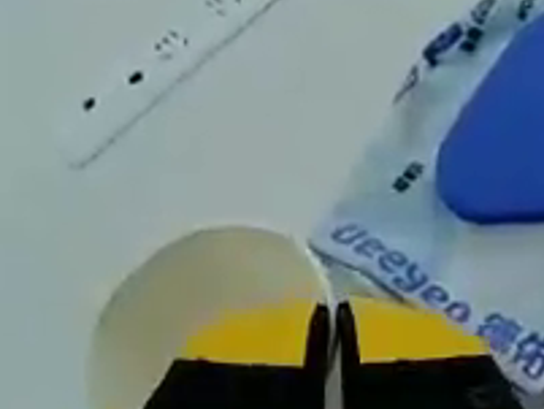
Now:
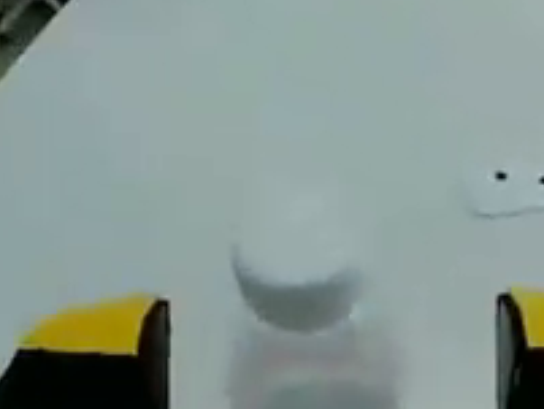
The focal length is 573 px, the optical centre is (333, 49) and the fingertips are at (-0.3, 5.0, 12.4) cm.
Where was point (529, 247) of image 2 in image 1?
[142, 168]
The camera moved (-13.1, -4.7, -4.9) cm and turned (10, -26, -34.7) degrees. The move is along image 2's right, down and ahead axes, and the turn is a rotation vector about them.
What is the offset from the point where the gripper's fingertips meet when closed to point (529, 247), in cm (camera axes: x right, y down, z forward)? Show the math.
Same point in image 1: (142, 168)
Lens distortion: too large to triangulate
Depth by eye ~ 33.6 cm
Right of the camera ~ 12.5 cm
Down from the camera ~ 12.7 cm
Offset = (right, down, depth) - fingertips = (12.5, 12.7, 33.6) - (-0.3, 5.0, 12.4) = (12.8, 7.7, 21.2) cm
Between the fingers? no
